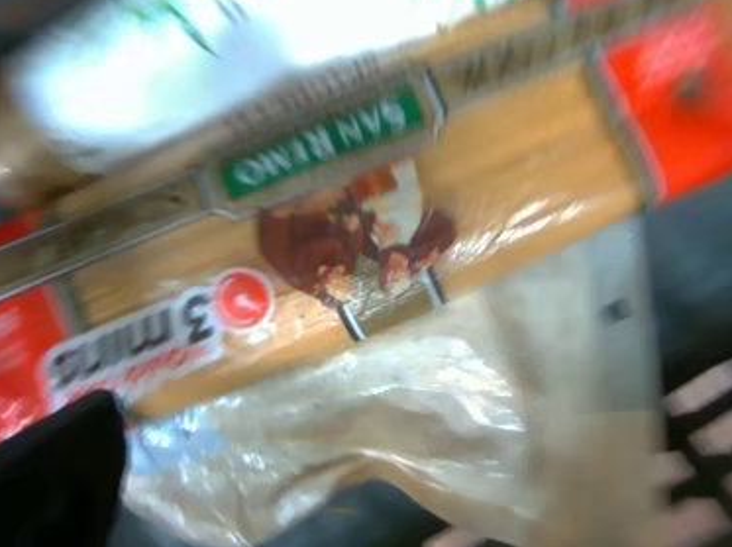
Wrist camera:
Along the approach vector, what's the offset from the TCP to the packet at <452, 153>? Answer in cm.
11.9 centimetres
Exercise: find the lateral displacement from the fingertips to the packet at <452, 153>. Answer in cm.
Right 1.0 centimetres
